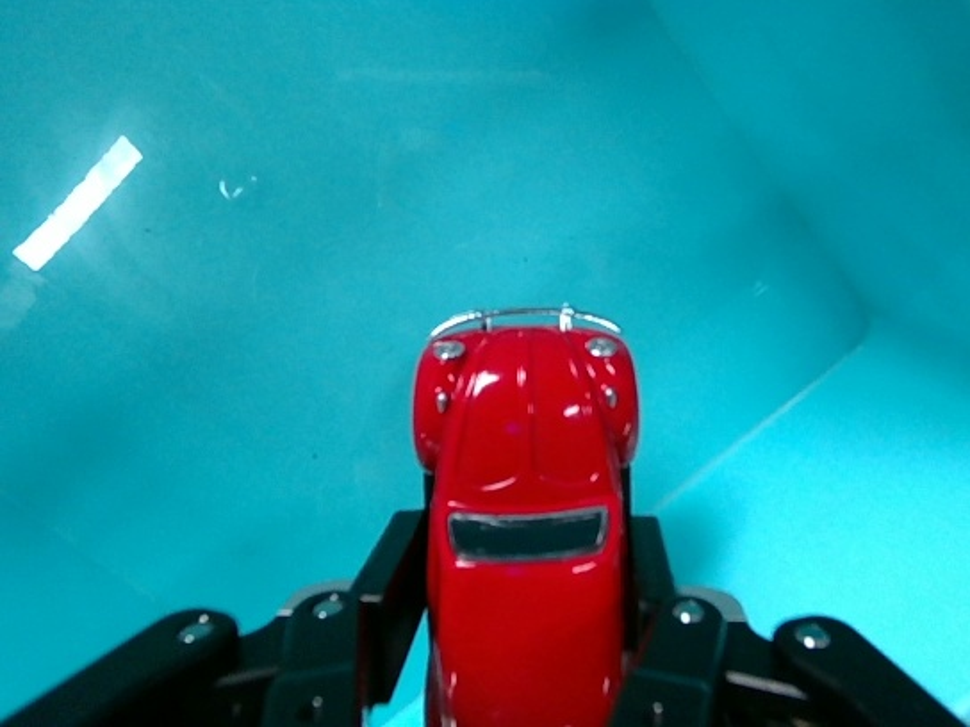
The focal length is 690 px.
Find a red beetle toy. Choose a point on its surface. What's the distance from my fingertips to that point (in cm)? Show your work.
Where the fingertips would meet: at (529, 553), depth ≈ 16.4 cm
Red beetle toy: at (525, 401), depth ≈ 13.3 cm
Forward = object depth − fingertip depth = 13.3 − 16.4 = -3.1 cm
Right of the fingertips ≈ 0.1 cm
Down from the fingertips ≈ -4.1 cm
Total distance = √(forward² + right² + down²) = √((-3.1)² + 0.1² + (-4.1)²) = 5.1 cm
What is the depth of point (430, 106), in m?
0.18
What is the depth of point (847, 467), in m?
0.18
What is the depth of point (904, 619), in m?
0.14
